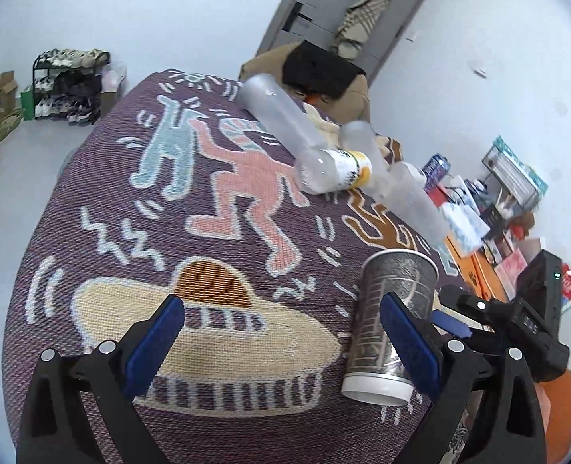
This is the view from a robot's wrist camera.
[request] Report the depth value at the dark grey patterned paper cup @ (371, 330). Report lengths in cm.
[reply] 18.3 cm.
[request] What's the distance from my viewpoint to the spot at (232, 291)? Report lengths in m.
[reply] I'd say 0.206 m.
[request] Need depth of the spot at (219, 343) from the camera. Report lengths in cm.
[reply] It's about 17.2 cm away.
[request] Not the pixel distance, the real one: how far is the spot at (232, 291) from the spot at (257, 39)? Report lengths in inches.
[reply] ~66.3 in
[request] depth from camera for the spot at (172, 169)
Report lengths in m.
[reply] About 0.266 m from the camera.
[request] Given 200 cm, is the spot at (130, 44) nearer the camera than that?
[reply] yes
